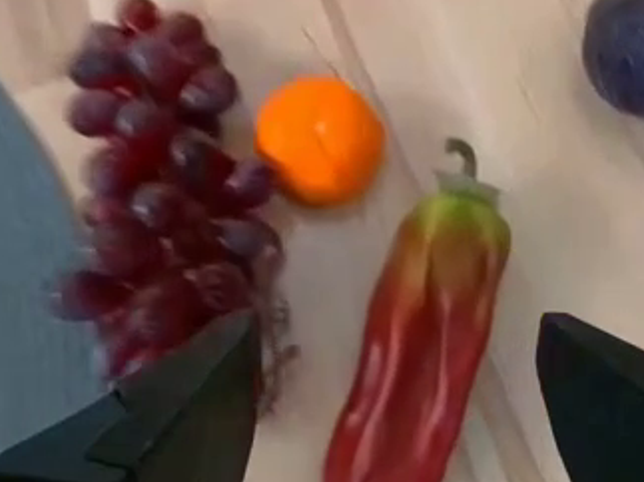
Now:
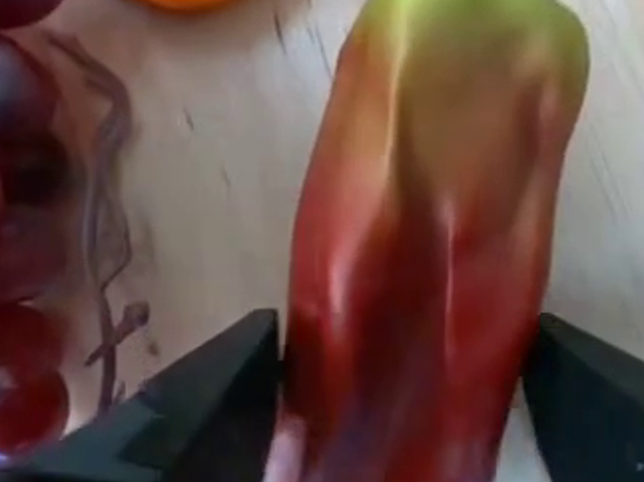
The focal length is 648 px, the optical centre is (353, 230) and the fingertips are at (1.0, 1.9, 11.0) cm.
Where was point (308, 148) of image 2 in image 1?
[377, 271]
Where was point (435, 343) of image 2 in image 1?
[438, 362]
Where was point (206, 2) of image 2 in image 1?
[329, 201]
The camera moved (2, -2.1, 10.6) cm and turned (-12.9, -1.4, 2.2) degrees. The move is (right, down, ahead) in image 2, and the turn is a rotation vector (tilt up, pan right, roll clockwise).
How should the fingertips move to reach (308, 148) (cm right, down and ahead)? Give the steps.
Same point in image 1: (377, 271)
Lens distortion: small
Without the rotation = (377, 271) rotated by (12.9, 1.4, -2.2) degrees = (392, 123)
Parallax in x = 392 - 308 = 84 px
Pixels from centre = 392 - 353 = 39 px
Depth = (focal length * move right - pixels from centre * move ahead) / parallax = (648 * 2 - 39 * 10.6) / 84 = (1296 - 413.4) / 84 = 882.6 / 84 = 10.5 cm
Right of the camera = (x - centre x) * depth / focal length = (308 - 353) * 10.5 / 648 = -0.7 cm
Down from the camera = (y - centre y) * depth / focal length = (148 - 230) * 10.5 / 648 = -1.3 cm
Offset = (right, down, depth) - fingertips = (-0.7, -1.3, 10.5) - (1.0, 1.9, 11.0) = (-1.7, -3.2, -0.5) cm
Is that point where the fingertips would close? no
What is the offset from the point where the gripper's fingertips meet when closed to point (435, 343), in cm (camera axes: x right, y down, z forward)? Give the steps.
Same point in image 1: (438, 362)
Lens distortion: small
Without the rotation = (438, 362) rotated by (12.9, 1.4, -2.2) degrees = (455, 211)
Parallax in y = 211 - 343 = -132 px
Pixels from centre = 211 - 230 = -19 px
Depth = (focal length * move down - pixels from centre * move ahead) / parallax = (648 * (-2.1) - (-19) * 10.6) / (-132) = (-1360.8 - (-201.4)) / (-132) = -1159.4 / (-132) = 8.8 cm
Right of the camera = (x - centre x) * depth / focal length = (435 - 353) * 8.8 / 648 = 1.1 cm
Down from the camera = (y - centre y) * depth / focal length = (343 - 230) * 8.8 / 648 = 1.5 cm
Offset = (right, down, depth) - fingertips = (1.1, 1.5, 8.8) - (1.0, 1.9, 11.0) = (0.1, -0.4, -2.2) cm
Is that point where the fingertips would close? maybe
